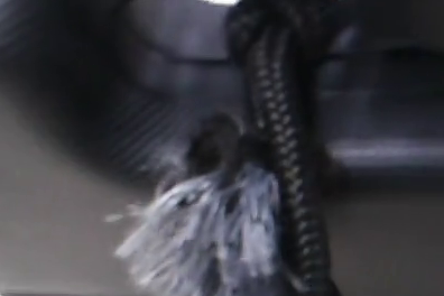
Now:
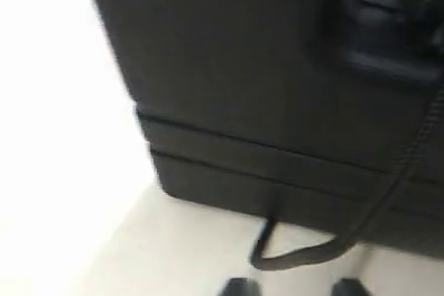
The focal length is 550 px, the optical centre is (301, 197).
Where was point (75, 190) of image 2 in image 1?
out of view
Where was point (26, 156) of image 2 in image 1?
out of view
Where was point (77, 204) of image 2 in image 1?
out of view
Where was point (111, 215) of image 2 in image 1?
out of view
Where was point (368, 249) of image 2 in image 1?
out of view
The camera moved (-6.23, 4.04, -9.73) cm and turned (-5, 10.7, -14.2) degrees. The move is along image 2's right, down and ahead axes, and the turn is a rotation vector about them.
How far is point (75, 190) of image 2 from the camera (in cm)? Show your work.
Same point in image 1: out of view, so can't triangulate
Depth by eye ~ 36.6 cm
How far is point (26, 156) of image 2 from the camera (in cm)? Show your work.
Same point in image 1: out of view, so can't triangulate
Depth by eye ~ 37.5 cm
